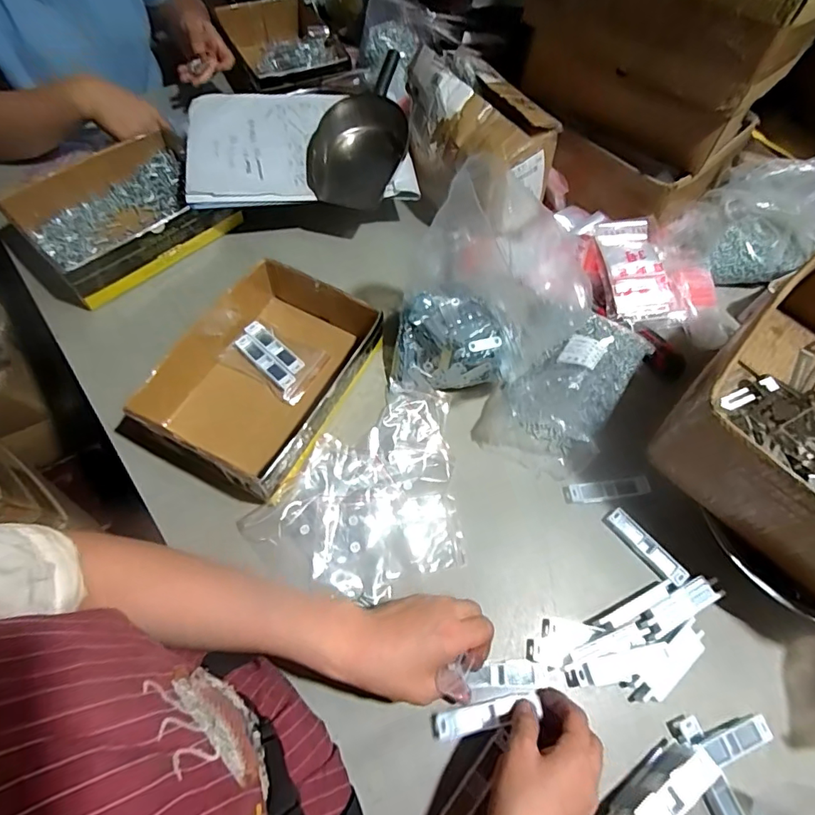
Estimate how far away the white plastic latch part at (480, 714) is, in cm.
45.1
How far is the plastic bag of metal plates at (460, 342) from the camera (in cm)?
62.1
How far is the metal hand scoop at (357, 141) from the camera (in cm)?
72.6
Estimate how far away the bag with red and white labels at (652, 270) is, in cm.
71.3
